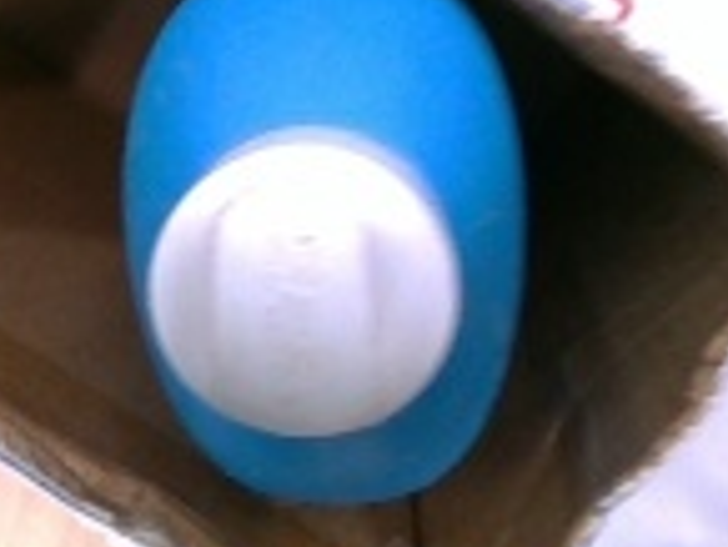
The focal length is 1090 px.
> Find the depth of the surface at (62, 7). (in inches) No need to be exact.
12 in
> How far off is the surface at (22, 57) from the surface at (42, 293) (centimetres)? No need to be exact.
13 cm
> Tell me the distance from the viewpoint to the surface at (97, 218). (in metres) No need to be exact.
0.24 m
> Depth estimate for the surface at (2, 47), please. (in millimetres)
297 mm
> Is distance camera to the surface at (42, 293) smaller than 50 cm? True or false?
True
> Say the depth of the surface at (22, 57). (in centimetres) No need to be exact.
30 cm
